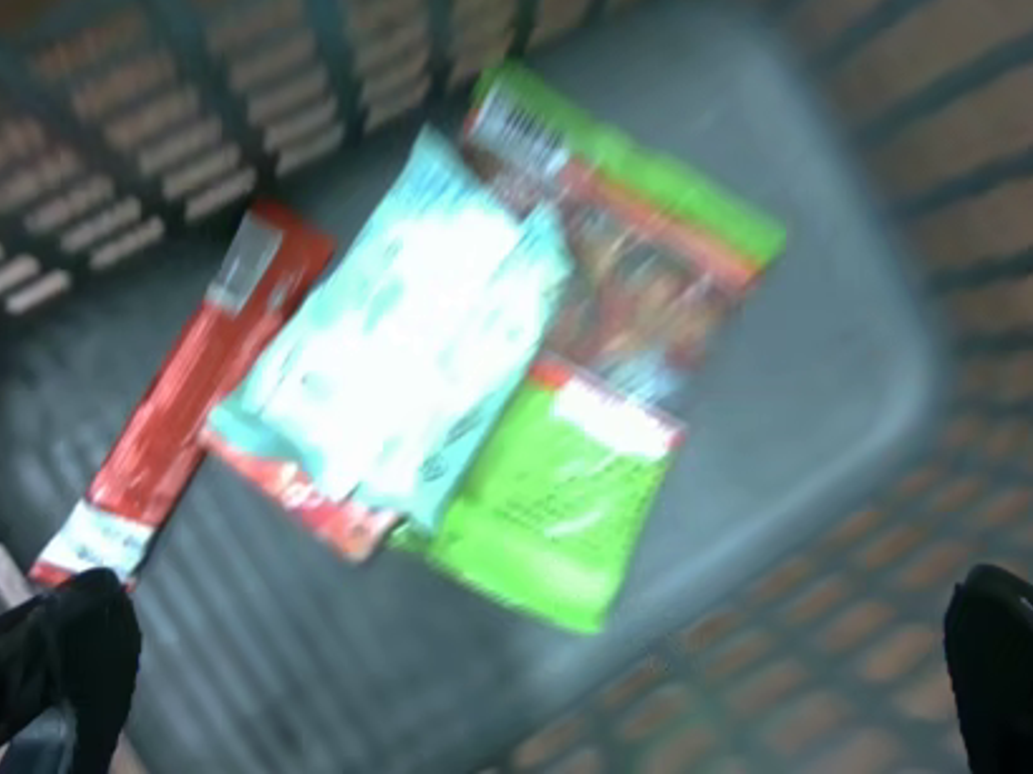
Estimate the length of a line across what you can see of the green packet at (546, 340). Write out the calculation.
Actual size ≈ 18.3 cm
Edges: (438, 569), (638, 148)
Size in the image = sqrt((638 - 438)^2 + (569 - 148)^2) = 466 px
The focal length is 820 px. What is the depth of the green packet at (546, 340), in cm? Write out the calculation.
Distance = focal length * actual size / size in the image = 820 * 18.3 / 466 = 32.2 cm
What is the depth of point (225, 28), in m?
0.200
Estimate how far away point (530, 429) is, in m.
0.313
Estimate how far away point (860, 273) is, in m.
0.356
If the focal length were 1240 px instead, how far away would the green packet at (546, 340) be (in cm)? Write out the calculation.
Distance = focal length * actual size / size in the image = 1240 * 18.3 / 466 = 48.7 cm
